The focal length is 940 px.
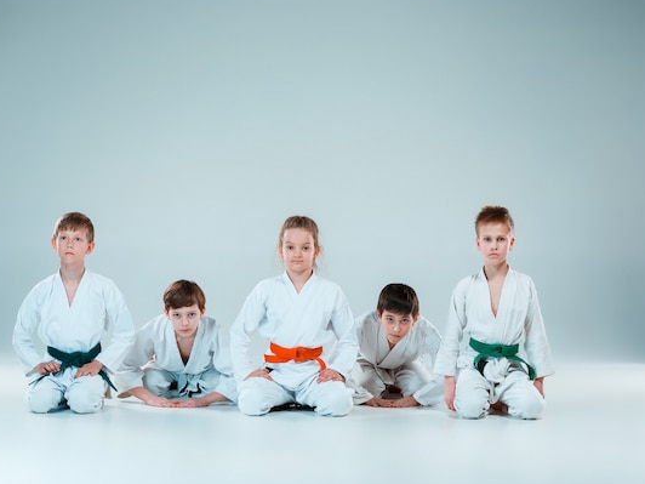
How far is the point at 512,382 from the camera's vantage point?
4.66 meters

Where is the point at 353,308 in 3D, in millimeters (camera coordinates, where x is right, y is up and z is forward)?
(243, -524, 7393)

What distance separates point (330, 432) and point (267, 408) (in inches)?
24.8

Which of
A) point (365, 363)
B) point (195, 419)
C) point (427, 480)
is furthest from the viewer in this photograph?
point (365, 363)

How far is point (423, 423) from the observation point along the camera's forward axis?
443 centimetres

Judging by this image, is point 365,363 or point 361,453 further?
point 365,363

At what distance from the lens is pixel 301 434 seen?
13.3 ft

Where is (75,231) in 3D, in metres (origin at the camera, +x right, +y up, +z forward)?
(-1.26, 0.06, 4.77)

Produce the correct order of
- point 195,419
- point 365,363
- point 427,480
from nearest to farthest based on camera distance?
point 427,480, point 195,419, point 365,363

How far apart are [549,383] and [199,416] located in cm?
250

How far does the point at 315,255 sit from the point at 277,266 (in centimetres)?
238

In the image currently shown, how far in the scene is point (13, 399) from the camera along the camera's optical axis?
508 centimetres

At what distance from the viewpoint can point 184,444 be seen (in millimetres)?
3781

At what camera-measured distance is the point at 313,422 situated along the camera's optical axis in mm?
4442

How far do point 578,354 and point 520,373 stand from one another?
110 inches

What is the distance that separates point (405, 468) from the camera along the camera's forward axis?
11.0ft

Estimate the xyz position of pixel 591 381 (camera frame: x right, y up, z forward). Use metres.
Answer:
(1.73, -0.90, 6.08)

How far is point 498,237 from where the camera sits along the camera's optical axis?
15.4 ft

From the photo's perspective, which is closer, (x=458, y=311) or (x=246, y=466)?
(x=246, y=466)

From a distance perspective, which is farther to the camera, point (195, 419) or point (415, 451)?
point (195, 419)

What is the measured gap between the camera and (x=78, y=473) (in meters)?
3.22

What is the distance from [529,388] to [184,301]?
5.96 feet

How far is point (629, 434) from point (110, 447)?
2.22 metres
